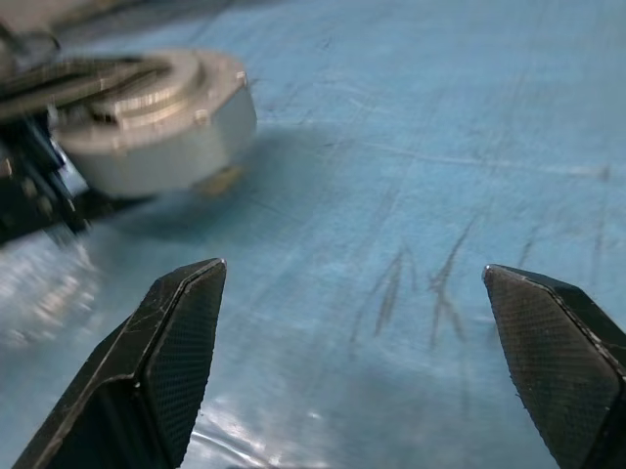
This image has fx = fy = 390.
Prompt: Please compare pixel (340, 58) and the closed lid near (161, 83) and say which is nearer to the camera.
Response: closed lid near (161, 83)

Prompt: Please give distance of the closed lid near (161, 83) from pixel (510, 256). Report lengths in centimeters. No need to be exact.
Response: 16

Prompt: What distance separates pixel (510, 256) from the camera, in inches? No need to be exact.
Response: 6

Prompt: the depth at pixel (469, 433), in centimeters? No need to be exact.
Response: 11

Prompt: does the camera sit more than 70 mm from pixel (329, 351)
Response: Yes

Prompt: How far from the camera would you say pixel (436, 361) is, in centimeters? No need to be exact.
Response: 13

